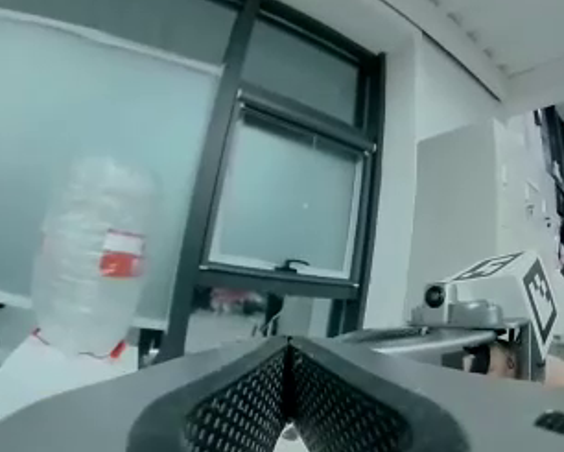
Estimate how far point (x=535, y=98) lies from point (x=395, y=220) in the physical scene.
1.67 m

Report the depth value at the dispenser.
0.45 m

